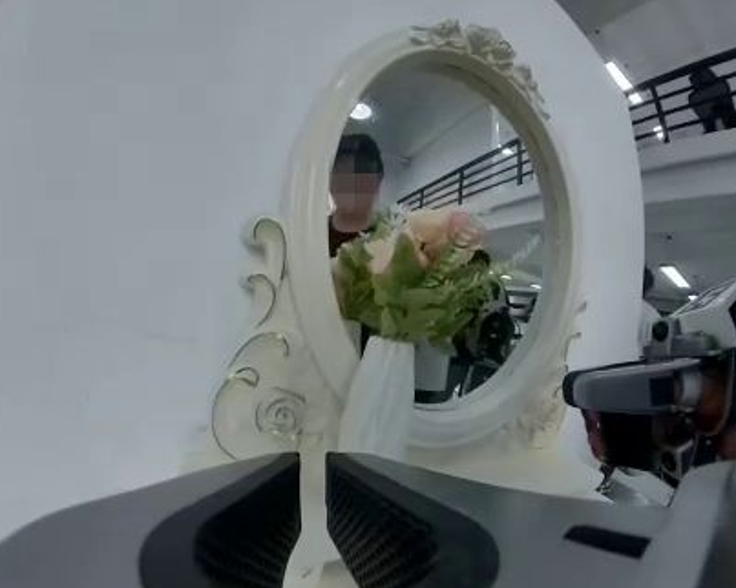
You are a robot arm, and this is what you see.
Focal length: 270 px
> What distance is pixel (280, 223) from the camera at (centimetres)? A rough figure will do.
29 centimetres
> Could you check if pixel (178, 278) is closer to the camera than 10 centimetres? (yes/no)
no
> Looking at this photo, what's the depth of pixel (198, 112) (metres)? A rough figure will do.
0.28 metres
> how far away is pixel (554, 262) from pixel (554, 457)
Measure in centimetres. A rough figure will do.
41 centimetres
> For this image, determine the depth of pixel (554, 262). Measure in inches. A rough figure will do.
20 inches
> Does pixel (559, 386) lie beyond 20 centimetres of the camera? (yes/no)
yes
